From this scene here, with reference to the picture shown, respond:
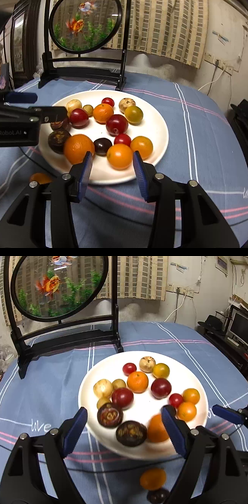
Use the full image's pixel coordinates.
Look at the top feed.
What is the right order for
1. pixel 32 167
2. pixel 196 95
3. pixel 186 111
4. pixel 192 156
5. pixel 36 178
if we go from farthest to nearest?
pixel 196 95 > pixel 186 111 > pixel 192 156 > pixel 32 167 > pixel 36 178

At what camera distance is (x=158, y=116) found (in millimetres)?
251

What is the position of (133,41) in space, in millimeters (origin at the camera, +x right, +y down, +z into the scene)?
(91, -628, 737)

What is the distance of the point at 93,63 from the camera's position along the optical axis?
3.267 feet

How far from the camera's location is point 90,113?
0.825ft

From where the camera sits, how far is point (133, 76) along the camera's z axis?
49.5 cm

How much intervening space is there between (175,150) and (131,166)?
10.0 cm

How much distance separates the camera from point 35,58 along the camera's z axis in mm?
1012

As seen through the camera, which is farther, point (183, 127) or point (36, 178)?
point (183, 127)

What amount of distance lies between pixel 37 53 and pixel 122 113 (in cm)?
161.9

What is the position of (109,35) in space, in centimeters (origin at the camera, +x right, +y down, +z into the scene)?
(-3.9, -28.8, 30.0)

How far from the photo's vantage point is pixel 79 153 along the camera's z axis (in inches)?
5.79

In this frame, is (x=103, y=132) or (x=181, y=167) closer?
(x=181, y=167)

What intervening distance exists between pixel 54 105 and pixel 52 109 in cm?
16.0

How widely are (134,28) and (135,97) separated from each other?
735 mm

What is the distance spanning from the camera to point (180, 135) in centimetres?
24.4

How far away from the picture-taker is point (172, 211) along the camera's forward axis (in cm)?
4.6

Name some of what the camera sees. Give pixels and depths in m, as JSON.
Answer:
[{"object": "round goldfish panel", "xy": [86, 25], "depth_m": 0.282}, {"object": "white plate", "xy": [159, 133], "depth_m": 0.223}, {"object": "blue striped cloth", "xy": [210, 143], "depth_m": 0.227}, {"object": "orange fruit", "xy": [40, 178], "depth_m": 0.117}]
